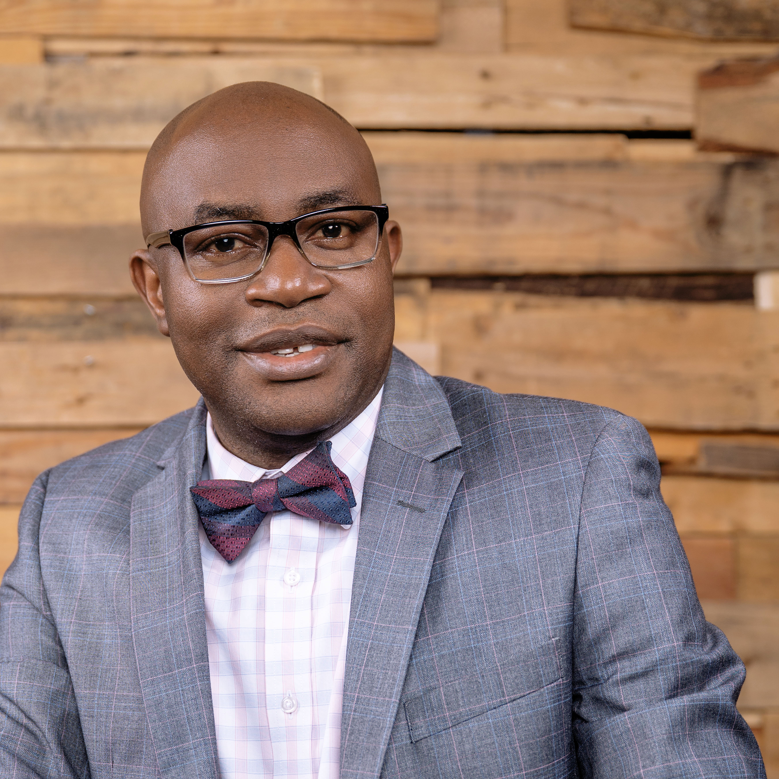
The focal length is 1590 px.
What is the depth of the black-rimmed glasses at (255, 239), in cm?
105.0
